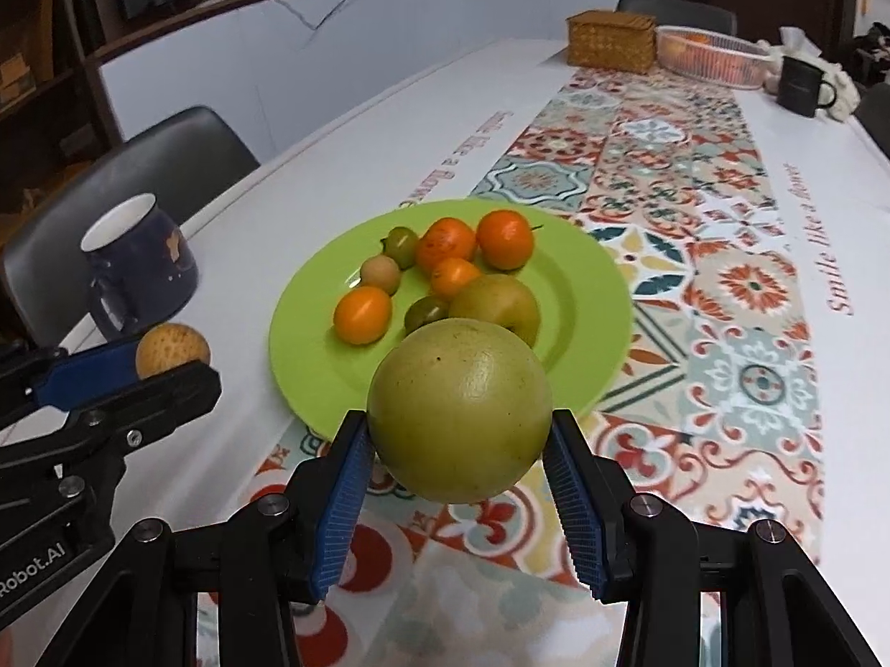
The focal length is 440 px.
From the camera's view, relative to the green plate at 322,375, the dark blue mug is on the left.
Moving the green plate at 322,375 over to the large green pear-like fruit at 461,398 requires a horizontal shift in the frame to the right.
Judged by distance to the camera, the large green pear-like fruit at 461,398 versus the green plate at 322,375 is closer.
For the large green pear-like fruit at 461,398 versus the dark blue mug in the camera frame, the vertical direction is down.
Vertical direction in the photo, the green plate at 322,375 to the dark blue mug: up.
